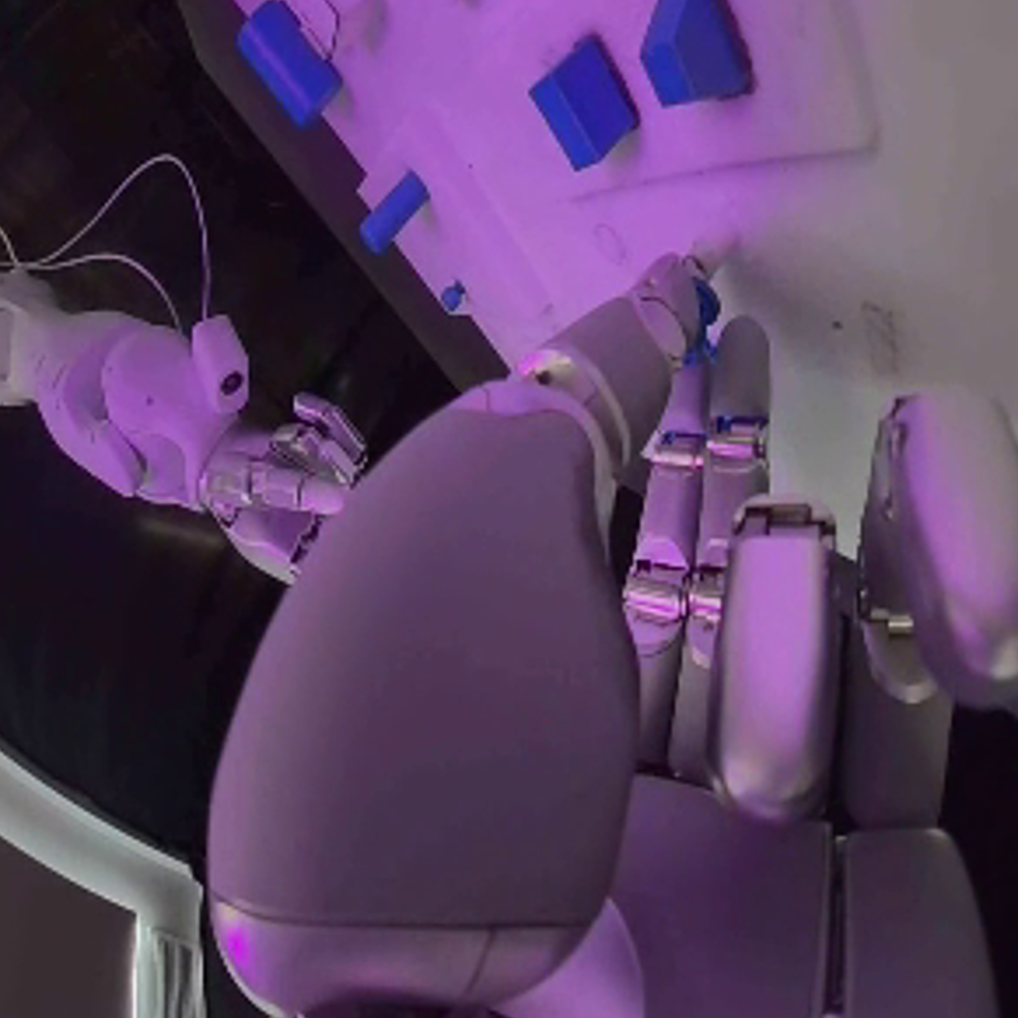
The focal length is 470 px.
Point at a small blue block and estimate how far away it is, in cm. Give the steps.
Location: (585, 99)
Edge pixels: (561, 62), (612, 146)
Span in pixels = sqrt((612 - 561)^2 + (146 - 62)^2) = 98 px
Actual span ≈ 2.1 cm
Depth = focal length * actual span / span in pixels = 470 * 2.1 / 98 = 10.1 cm
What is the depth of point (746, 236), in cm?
12.3
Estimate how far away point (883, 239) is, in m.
0.09
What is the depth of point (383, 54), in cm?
16.7
